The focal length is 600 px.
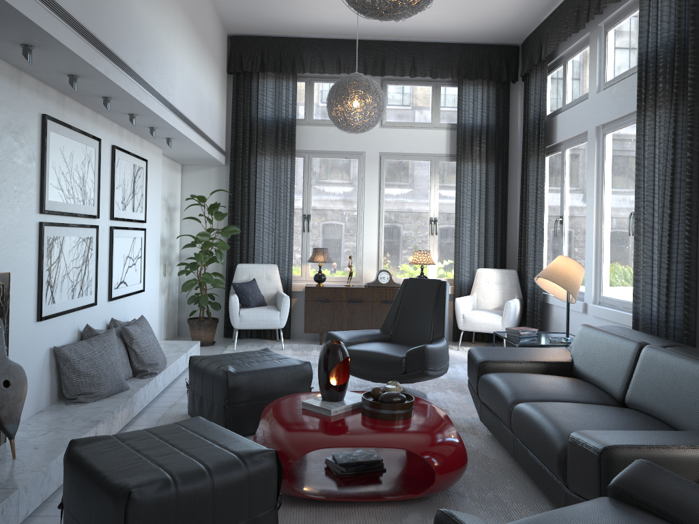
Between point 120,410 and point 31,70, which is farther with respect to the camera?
point 120,410

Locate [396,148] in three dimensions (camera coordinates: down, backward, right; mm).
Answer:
(-999, -6761, 530)

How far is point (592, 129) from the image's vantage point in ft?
16.7

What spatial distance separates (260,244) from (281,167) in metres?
0.87

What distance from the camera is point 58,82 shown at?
315 centimetres

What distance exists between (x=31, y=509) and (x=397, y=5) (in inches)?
95.7

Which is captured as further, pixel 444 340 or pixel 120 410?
pixel 444 340

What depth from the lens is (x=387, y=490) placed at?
2.61 meters

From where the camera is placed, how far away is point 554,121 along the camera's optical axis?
19.5ft

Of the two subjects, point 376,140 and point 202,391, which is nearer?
point 202,391

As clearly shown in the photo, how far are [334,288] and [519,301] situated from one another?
1889 mm

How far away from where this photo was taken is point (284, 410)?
9.27ft

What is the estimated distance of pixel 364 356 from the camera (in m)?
4.02

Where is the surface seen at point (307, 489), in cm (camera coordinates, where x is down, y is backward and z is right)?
(108, -260, -18)

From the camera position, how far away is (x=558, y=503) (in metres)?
2.37

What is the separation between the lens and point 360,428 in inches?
101

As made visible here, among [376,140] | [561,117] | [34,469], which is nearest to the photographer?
[34,469]

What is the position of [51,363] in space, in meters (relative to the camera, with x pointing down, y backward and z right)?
(0.69, -3.34, -1.65)

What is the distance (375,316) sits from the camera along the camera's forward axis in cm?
625

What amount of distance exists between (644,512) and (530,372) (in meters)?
1.92

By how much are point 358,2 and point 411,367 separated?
224 centimetres

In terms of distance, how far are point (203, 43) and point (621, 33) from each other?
3471 millimetres

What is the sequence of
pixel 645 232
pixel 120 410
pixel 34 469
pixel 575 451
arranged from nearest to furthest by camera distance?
1. pixel 575 451
2. pixel 34 469
3. pixel 120 410
4. pixel 645 232
